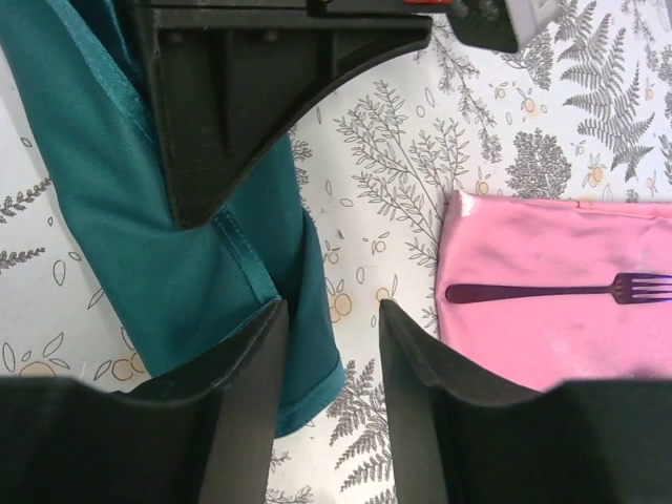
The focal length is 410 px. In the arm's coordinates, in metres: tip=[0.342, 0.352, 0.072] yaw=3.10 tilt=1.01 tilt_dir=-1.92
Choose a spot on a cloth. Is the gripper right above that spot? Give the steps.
Cloth: pixel (547, 340)
Spot straight below the gripper: (309, 306)
Offset right in the image ≈ 0.179 m
Offset up in the image ≈ -0.029 m
Image right, in the arm's axes = (cos(yaw), sin(yaw)) = (cos(3.10), sin(3.10)) = (-0.999, 0.042)
Image up, in the arm's axes = (-sin(yaw), cos(yaw)) = (-0.042, -0.999)
Move = offset right · image right + offset up · image up = 0.179 · (-0.999, 0.042) + (-0.029) · (-0.042, -0.999) = (-0.178, 0.036) m
Target = tip + move = (0.342, 0.352) + (-0.178, 0.036) = (0.164, 0.388) m
Length of the move = √((-0.178)² + 0.036²) = 0.182 m
Lined up (within 0.02 m)? 0.182 ≥ 0.02, so no
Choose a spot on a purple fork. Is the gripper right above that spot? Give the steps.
Purple fork: pixel (631, 288)
Spot straight below the gripper: (309, 306)
Offset right in the image ≈ 0.273 m
Offset up in the image ≈ 0.004 m
Image right, in the arm's axes = (cos(yaw), sin(yaw)) = (cos(3.10), sin(3.10)) = (-0.999, 0.042)
Image up, in the arm's axes = (-sin(yaw), cos(yaw)) = (-0.042, -0.999)
Move = offset right · image right + offset up · image up = 0.273 · (-0.999, 0.042) + 0.004 · (-0.042, -0.999) = (-0.273, 0.007) m
Target = tip + move = (0.342, 0.352) + (-0.273, 0.007) = (0.069, 0.359) m
Length of the move = √((-0.273)² + 0.007²) = 0.273 m
Lined up (within 0.02 m)? 0.273 ≥ 0.02, so no
